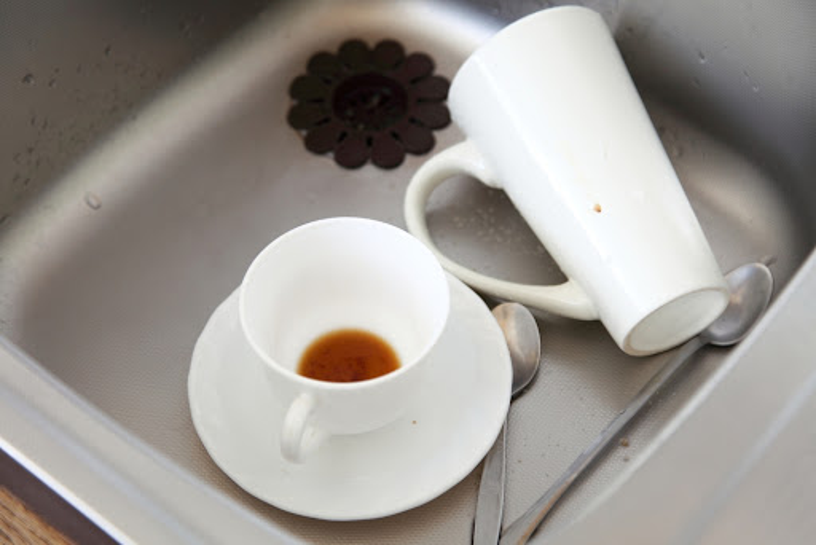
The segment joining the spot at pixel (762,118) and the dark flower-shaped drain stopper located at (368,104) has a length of 0.195 m.
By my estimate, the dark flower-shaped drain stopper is 0.713 m from the camera.
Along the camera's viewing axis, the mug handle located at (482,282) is 0.616 m out.
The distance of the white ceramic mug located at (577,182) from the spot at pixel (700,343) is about 0.099 m.
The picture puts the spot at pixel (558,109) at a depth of 0.580 m.
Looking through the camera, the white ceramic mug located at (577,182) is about 0.572 m away.
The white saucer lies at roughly 0.550 m from the camera.
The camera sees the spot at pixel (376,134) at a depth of 0.699 m.
